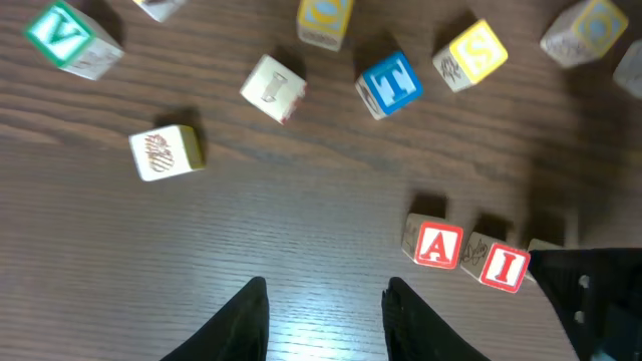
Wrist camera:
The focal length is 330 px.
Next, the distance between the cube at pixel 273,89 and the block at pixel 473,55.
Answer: It comes to 13.1 cm.
